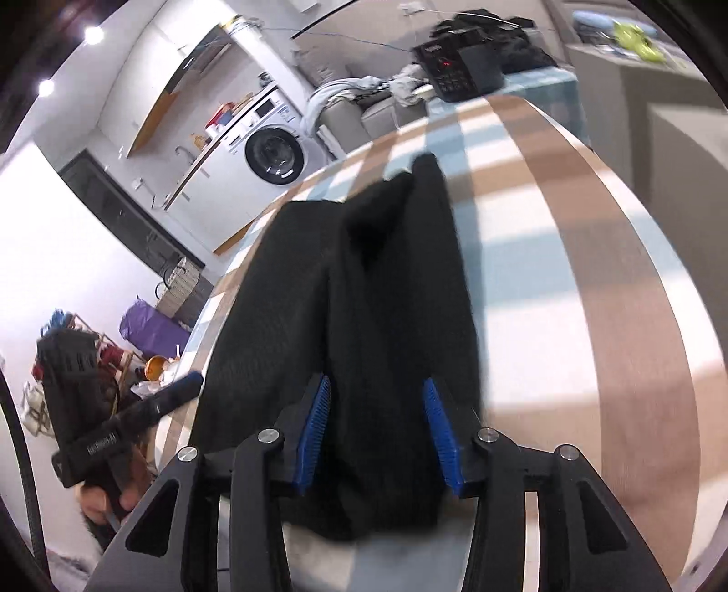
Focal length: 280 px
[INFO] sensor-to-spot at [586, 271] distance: 6 inches
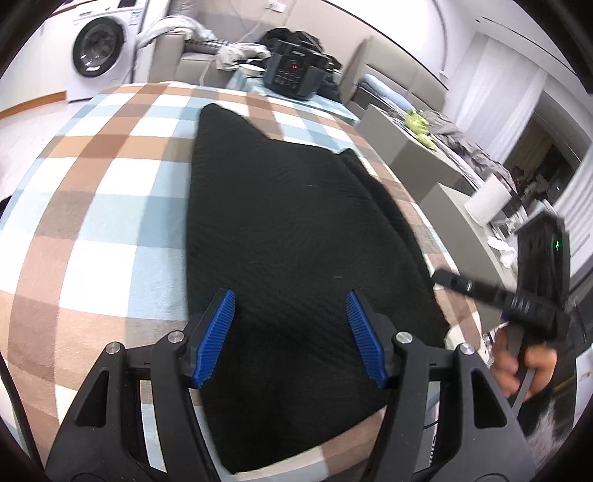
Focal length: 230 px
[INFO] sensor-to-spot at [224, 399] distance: 5 inches
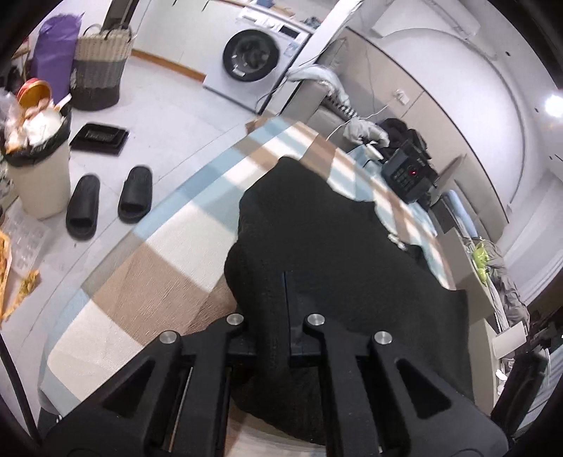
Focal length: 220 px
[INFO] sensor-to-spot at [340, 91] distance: 64 inches
